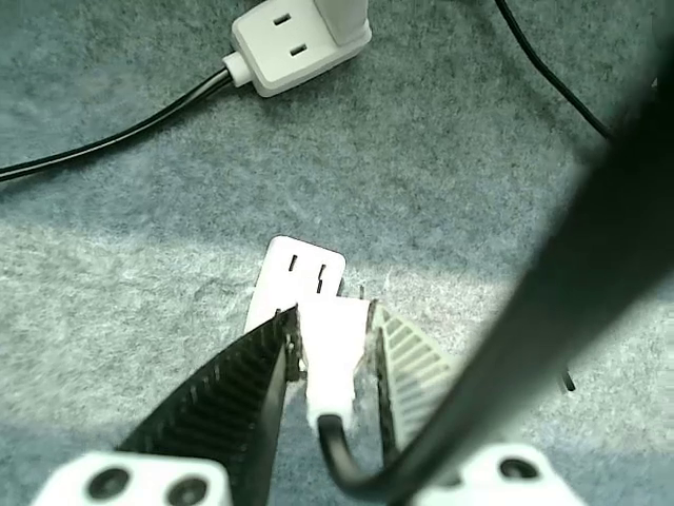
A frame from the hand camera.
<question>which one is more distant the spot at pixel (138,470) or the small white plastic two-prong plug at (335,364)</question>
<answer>the small white plastic two-prong plug at (335,364)</answer>
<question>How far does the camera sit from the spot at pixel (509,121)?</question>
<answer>approx. 23cm</answer>
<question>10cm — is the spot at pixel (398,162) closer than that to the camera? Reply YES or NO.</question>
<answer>NO</answer>
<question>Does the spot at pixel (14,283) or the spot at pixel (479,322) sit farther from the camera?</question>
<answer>the spot at pixel (479,322)</answer>
